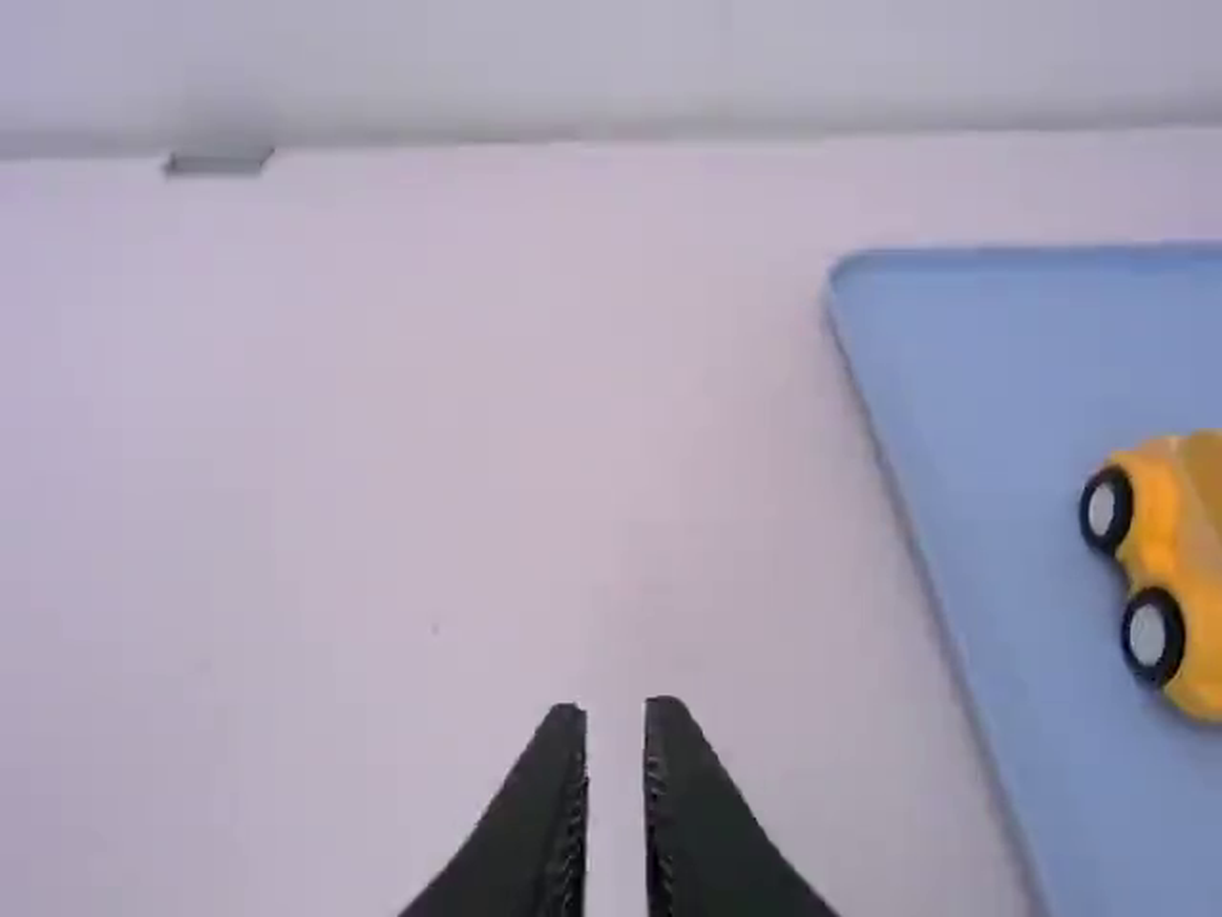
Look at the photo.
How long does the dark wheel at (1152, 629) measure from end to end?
0.029 m
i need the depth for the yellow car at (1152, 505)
0.235 m
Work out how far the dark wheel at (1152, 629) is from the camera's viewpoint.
0.222 m
